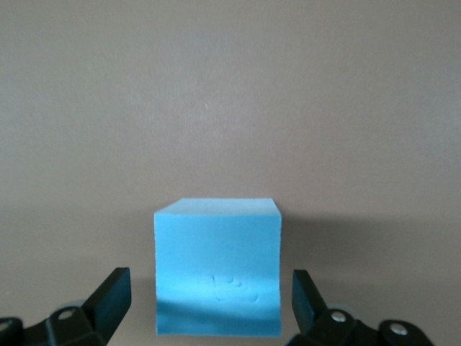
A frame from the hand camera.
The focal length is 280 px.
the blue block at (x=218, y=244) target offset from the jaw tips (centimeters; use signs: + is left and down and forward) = -0.4, -3.2, -3.3
